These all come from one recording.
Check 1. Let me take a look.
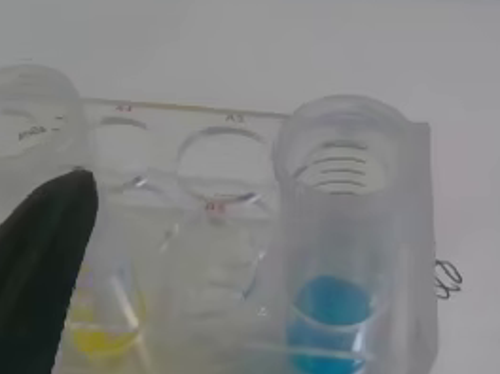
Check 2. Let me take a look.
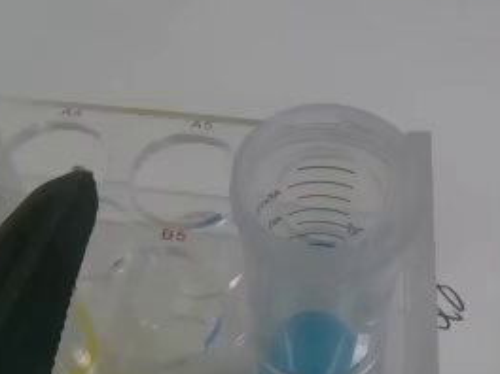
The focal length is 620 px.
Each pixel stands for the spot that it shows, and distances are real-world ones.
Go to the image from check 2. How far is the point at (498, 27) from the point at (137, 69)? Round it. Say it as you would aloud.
Seven inches.
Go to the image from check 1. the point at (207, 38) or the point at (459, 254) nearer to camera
The point at (459, 254).
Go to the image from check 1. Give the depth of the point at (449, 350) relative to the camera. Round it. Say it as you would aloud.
Nine inches.
